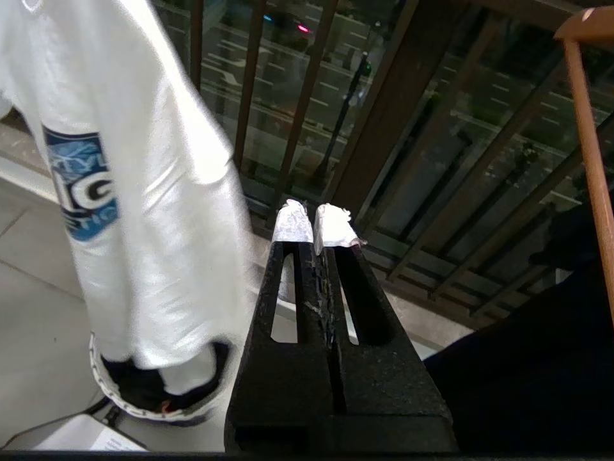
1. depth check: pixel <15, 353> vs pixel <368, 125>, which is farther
I'd go with pixel <15, 353>.
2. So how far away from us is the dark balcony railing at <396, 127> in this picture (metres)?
The dark balcony railing at <396, 127> sits about 0.862 m away.
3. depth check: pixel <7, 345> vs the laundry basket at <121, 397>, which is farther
The farther one is pixel <7, 345>.
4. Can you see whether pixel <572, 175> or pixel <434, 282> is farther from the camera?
Pixel <434, 282> is more distant.
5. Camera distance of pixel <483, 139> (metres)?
Looks like 0.828 m.
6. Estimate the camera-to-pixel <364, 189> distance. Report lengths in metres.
I'd say 1.018 m.
